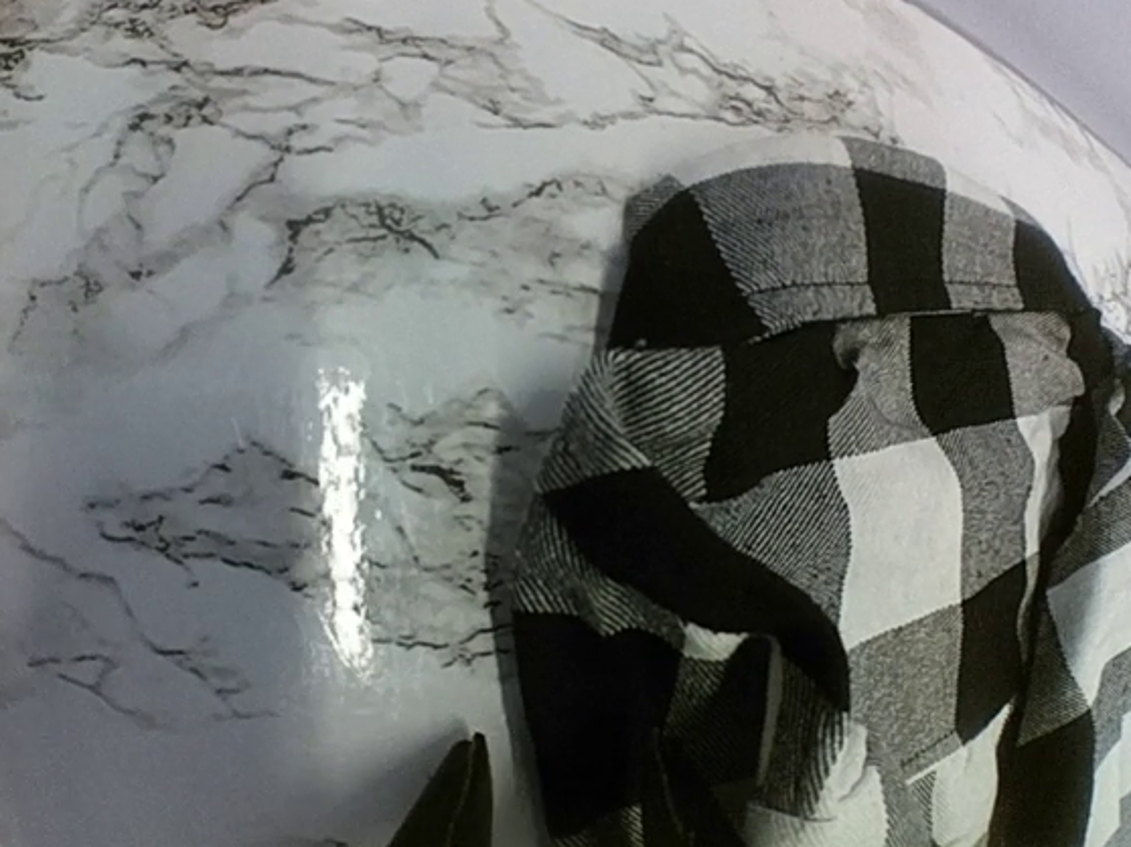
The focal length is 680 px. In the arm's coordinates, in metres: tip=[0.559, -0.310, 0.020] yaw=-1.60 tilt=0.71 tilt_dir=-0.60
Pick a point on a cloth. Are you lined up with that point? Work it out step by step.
Cloth: pixel (834, 564)
Spot straight below the gripper: (566, 770)
Gap right in the picture ≈ 0.052 m
Gap up in the picture ≈ 0.029 m
Picture right, in the arm's axes = (cos(yaw), sin(yaw)) = (cos(-1.60), sin(-1.60)) = (-0.029, -1.000)
Picture up, in the arm's axes = (-sin(yaw), cos(yaw)) = (1.000, -0.029)
Move = gap right × picture right + gap up × picture up = 0.052 × (-0.029, -1.000) + 0.029 × (1.000, -0.029) = (0.027, -0.053) m
Goal = tip + move = (0.559, -0.310) + (0.027, -0.053) = (0.586, -0.363) m
Distance to move = √(0.027² + (-0.053)²) = 0.059 m
Lined up (within 0.02 m)? 0.059 ≥ 0.02, so no
